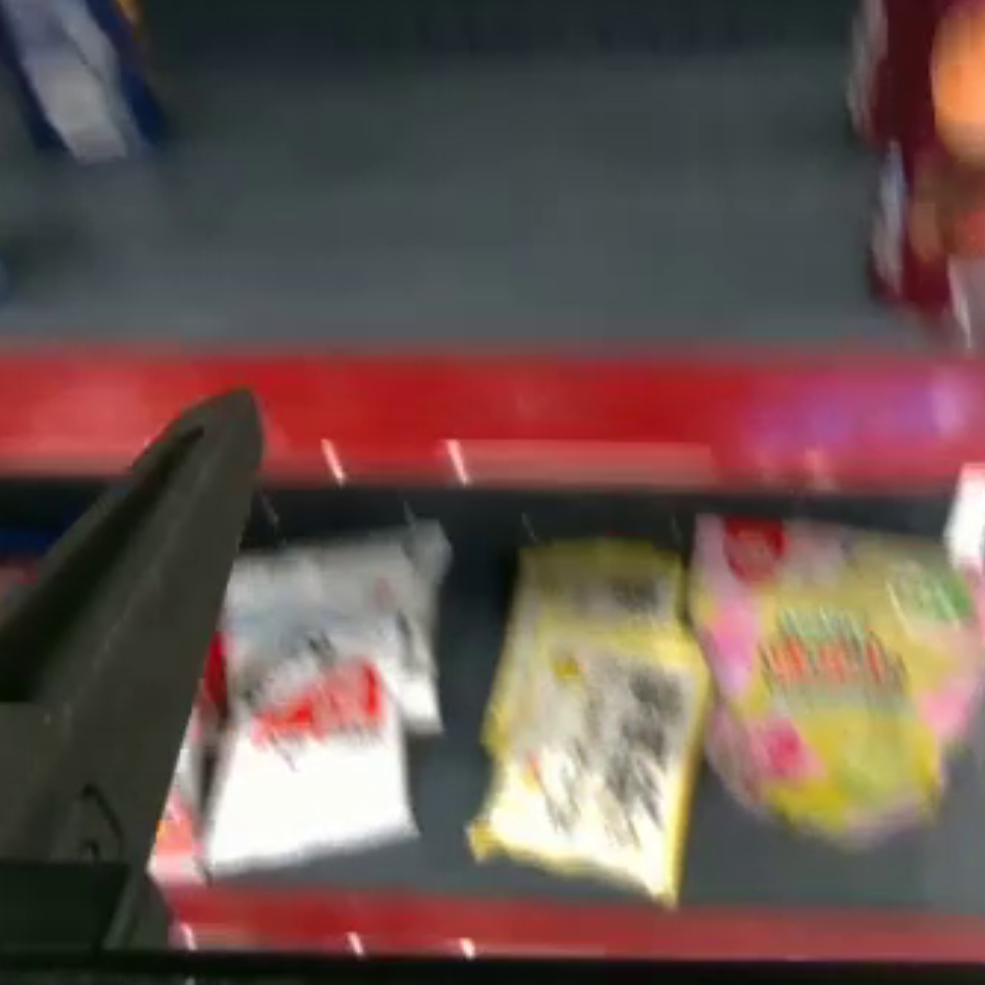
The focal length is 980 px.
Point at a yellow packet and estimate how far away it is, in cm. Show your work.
Pixel: (600, 759)
Endpoints: (571, 871), (629, 639)
Apparent span = sqrt((629 - 571)^2 + (871 - 639)^2) = 239 px
Actual span: about 17.0 cm
Distance = focal length * actual span / apparent span = 980 * 17.0 / 239 = 69.7 cm
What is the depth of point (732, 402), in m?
0.32
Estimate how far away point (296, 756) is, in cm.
66.4
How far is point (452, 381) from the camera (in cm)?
32.0
